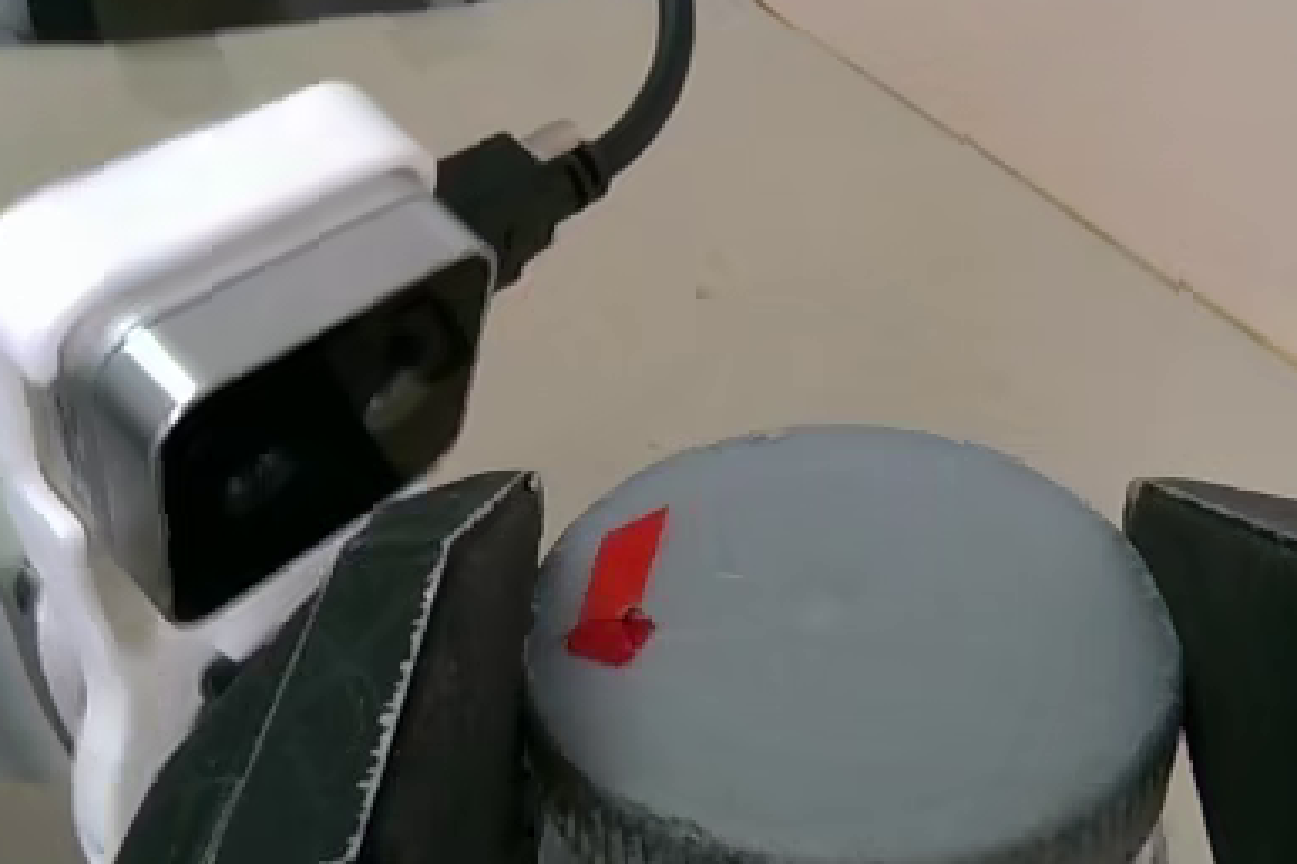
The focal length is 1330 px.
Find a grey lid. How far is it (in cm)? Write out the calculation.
Pixel: (888, 734)
Edge pixels: (532, 695), (1177, 695)
Apparent size = 1177 − 532 = 645 px
Physical size ≈ 4.1 cm
Depth = focal length × physical size ÷ apparent size = 1330 × 4.1 ÷ 645 = 8.5 cm
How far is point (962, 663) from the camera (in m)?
0.087
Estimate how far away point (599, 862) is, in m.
0.082
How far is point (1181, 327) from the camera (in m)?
0.444
